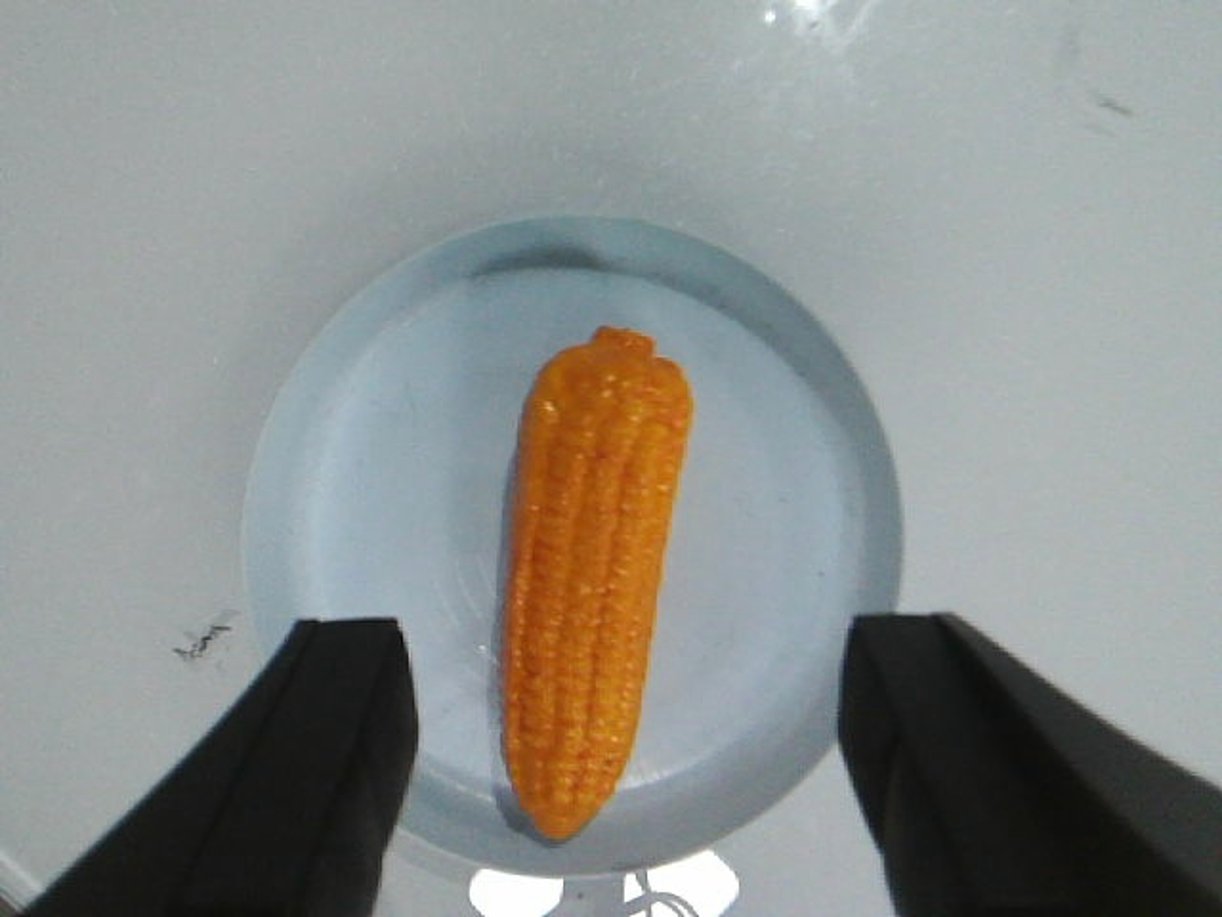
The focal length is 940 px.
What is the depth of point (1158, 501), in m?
0.28
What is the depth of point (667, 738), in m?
0.28
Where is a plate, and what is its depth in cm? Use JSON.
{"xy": [379, 476], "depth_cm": 27.7}
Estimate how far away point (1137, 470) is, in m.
0.28
